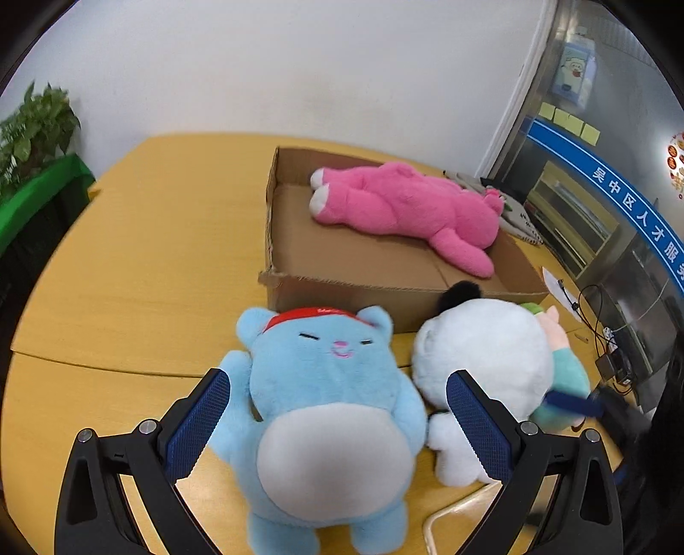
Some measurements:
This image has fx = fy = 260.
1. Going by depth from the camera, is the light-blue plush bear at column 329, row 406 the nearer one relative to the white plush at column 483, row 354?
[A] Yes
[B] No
A
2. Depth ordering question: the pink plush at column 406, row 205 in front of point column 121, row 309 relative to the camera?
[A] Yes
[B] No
B
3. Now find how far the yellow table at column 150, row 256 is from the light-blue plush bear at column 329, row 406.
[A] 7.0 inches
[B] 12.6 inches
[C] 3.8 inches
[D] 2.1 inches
B
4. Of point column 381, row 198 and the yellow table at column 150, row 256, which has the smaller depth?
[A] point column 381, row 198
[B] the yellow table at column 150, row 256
B
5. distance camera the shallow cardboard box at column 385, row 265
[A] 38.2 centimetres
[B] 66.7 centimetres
A
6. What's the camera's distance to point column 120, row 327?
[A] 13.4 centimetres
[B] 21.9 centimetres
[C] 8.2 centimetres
B
